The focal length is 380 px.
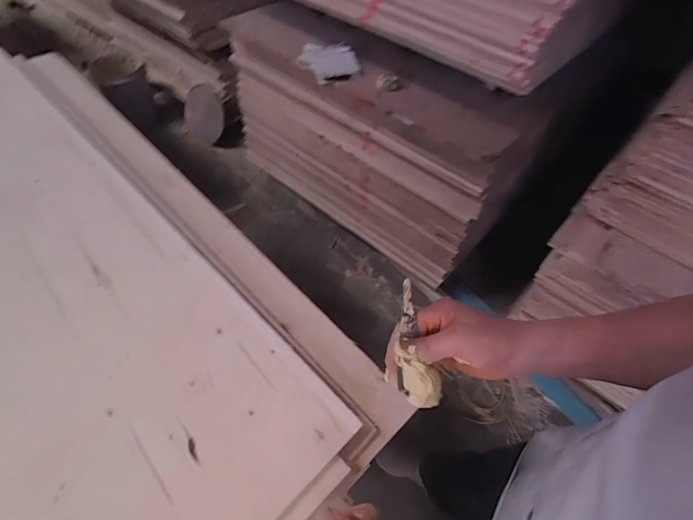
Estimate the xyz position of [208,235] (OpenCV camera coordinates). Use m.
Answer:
(-0.217, -0.038, 0.589)

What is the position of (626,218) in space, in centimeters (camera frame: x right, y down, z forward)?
(67.9, -10.1, 90.9)

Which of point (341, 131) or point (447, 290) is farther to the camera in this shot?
point (447, 290)

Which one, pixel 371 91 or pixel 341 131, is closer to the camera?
pixel 371 91

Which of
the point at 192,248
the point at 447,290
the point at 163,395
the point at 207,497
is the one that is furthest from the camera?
the point at 447,290

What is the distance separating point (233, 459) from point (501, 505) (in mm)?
305

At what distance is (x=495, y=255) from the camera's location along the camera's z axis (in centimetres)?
179.5

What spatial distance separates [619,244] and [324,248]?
4.328 feet

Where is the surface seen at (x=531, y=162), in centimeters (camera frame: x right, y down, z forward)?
(72.1, -38.2, 146.4)

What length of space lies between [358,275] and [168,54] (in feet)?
5.68

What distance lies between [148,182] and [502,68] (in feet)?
2.65

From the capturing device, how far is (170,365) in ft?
1.46

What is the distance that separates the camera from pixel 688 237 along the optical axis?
2.739ft

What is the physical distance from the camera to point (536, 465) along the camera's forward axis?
1.427ft

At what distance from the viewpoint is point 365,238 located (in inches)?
69.36

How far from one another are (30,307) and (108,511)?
0.902ft

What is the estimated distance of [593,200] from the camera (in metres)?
0.94

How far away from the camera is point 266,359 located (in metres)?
0.45

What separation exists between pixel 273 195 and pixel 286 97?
0.60 m

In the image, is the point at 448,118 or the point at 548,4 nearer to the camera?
the point at 548,4

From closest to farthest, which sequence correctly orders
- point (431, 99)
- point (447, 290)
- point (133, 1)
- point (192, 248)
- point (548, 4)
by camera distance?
1. point (192, 248)
2. point (548, 4)
3. point (431, 99)
4. point (447, 290)
5. point (133, 1)

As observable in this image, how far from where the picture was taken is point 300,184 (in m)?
1.89

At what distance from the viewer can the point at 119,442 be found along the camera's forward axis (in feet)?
1.28
